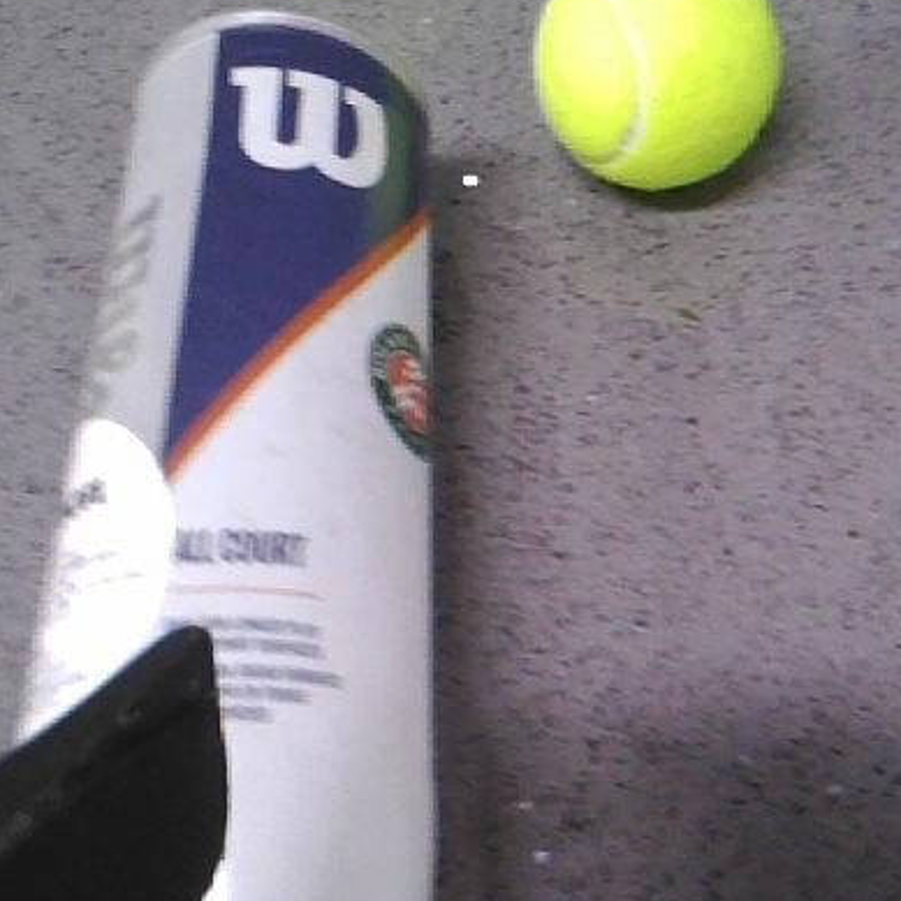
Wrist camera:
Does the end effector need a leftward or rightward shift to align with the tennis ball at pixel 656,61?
Easy: right.
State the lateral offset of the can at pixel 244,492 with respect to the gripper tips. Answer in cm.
6.0 centimeters left or so.
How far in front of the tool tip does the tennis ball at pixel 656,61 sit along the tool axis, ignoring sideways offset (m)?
Close to 0.191 meters.
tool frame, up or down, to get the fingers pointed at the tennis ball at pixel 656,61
The gripper should go up.
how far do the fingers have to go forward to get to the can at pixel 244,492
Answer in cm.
8.7 centimeters.
